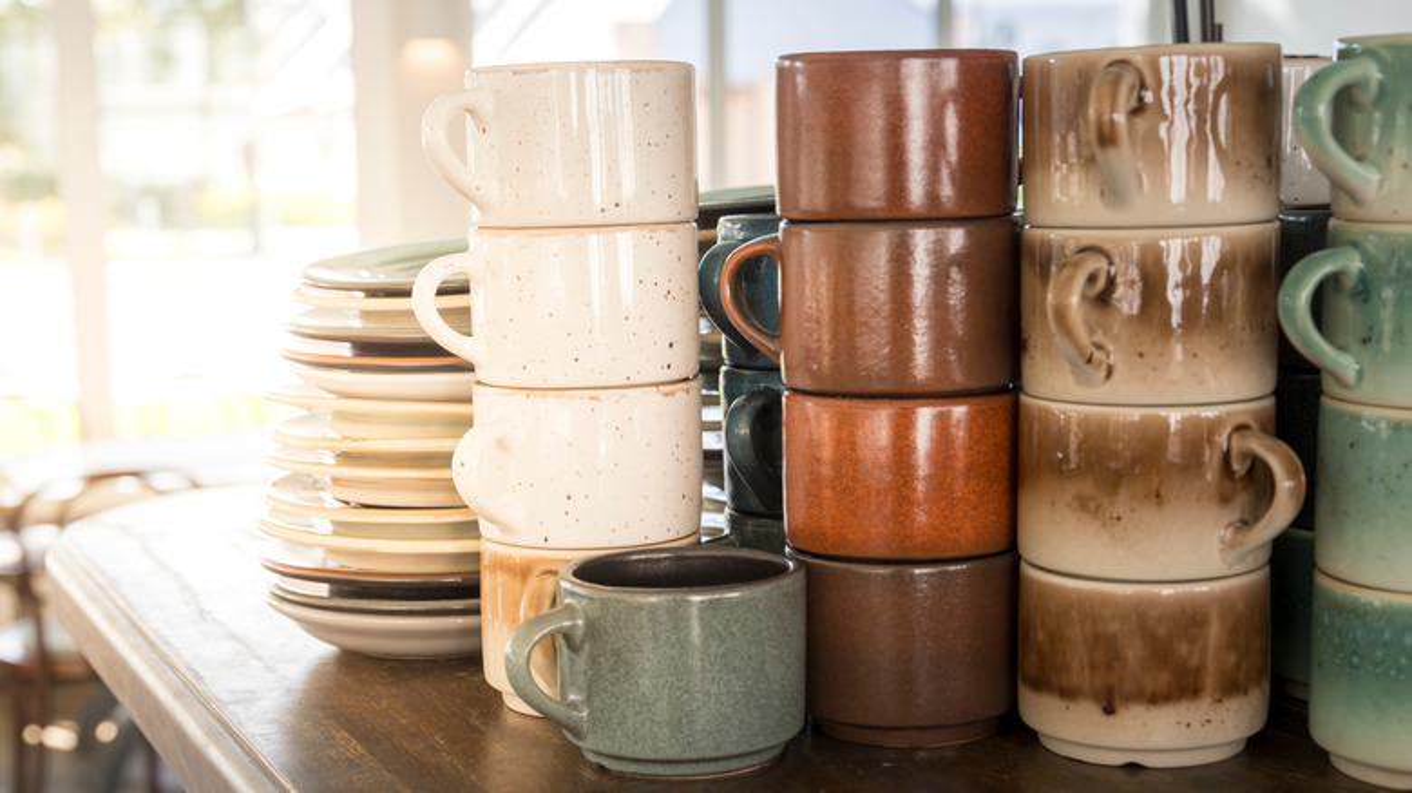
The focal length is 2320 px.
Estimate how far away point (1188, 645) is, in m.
0.857
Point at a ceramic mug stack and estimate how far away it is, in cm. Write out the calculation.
Position in the image: (1148, 402)
Edge pixels: (1143, 761), (1154, 49)
Size in pixels = √((1154 − 1143)² + (761 − 49)²) = 712 px
Actual size ≈ 26.0 cm
Distance = focal length × actual size / size in pixels = 2320 × 26.0 / 712 = 84.7 cm
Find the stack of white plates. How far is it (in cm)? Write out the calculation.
Position in the image: (372, 464)
Edge pixels: (364, 254), (382, 656)
Size in pixels = √((382 − 364)² + (656 − 254)²) = 402 px
Actual size ≈ 17.6 cm
Distance = focal length × actual size / size in pixels = 2320 × 17.6 / 402 = 101.6 cm
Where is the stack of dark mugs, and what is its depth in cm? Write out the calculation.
Position in the image: (898, 382)
Edge pixels: (882, 57), (909, 741)
Size in pixels = √((909 − 882)² + (741 − 57)²) = 685 px
Actual size ≈ 26.1 cm
Distance = focal length × actual size / size in pixels = 2320 × 26.1 / 685 = 88.4 cm
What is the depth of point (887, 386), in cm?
88.3
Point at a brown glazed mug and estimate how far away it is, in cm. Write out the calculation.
Position in the image: (887, 306)
Edge pixels: (721, 299), (1018, 310)
Size in pixels = √((1018 − 721)² + (310 − 299)²) = 297 px
Actual size ≈ 11.3 cm
Distance = focal length × actual size / size in pixels = 2320 × 11.3 / 297 = 88.3 cm
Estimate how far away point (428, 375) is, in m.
1.008
